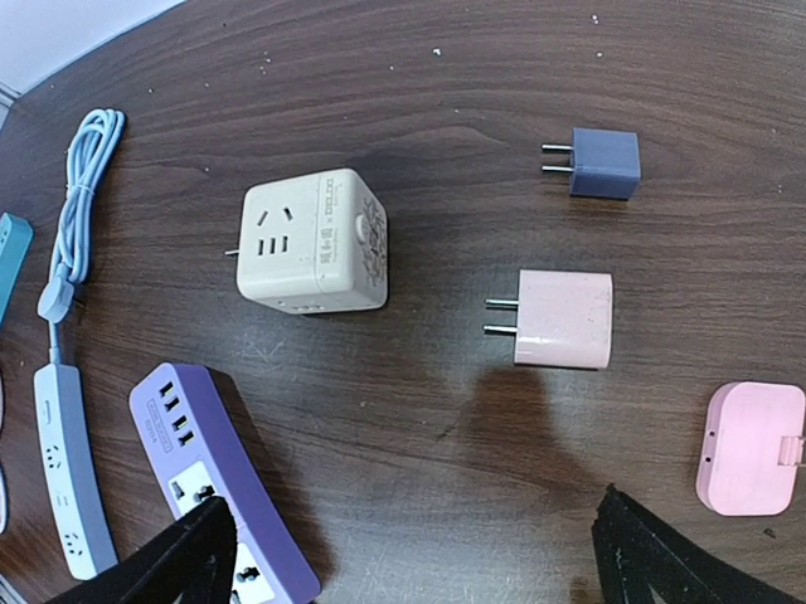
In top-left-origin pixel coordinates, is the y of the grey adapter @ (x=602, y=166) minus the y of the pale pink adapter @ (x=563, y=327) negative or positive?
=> negative
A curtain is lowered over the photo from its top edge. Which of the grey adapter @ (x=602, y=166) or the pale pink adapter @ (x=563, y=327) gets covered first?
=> the grey adapter
